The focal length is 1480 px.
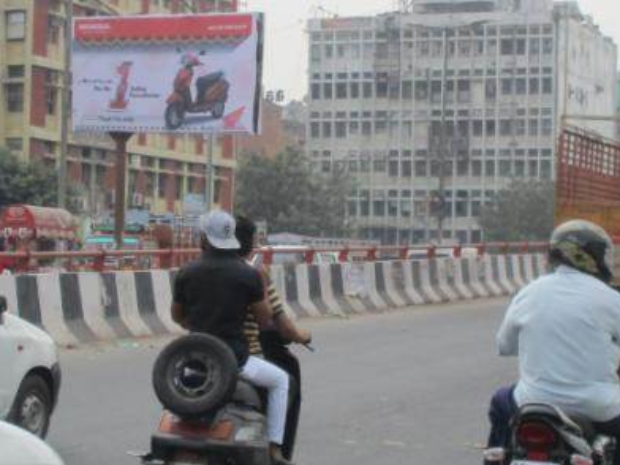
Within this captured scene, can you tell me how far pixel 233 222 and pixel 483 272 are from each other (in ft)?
84.7

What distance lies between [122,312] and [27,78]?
48721 millimetres

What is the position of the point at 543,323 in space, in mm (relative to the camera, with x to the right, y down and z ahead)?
(1072, 418, 6816)

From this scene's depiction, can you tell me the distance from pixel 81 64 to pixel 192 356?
94.6 feet

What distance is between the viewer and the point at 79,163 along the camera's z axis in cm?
6977

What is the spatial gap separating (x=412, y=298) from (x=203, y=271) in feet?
71.0

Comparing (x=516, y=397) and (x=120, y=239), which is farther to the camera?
(x=120, y=239)

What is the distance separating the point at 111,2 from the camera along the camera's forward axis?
233 ft

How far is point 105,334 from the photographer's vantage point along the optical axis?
19583mm

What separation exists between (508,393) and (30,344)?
477 centimetres

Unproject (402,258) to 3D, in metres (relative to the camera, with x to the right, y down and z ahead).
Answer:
(1.90, 0.54, 30.49)

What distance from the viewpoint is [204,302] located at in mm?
8162

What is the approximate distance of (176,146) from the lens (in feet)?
253

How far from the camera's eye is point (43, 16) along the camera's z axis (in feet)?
222

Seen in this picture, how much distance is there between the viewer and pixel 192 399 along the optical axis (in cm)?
774

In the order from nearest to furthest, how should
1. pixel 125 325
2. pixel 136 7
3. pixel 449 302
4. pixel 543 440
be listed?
pixel 543 440 → pixel 125 325 → pixel 449 302 → pixel 136 7

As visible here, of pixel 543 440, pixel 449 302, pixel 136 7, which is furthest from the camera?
pixel 136 7

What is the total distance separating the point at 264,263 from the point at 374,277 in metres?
5.92

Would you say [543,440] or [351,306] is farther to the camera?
[351,306]

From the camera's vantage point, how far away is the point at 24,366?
10.6 m

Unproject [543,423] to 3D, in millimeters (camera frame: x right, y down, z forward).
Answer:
(1004, 821, 6376)

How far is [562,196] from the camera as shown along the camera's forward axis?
25736 millimetres

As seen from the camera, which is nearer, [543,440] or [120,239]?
[543,440]
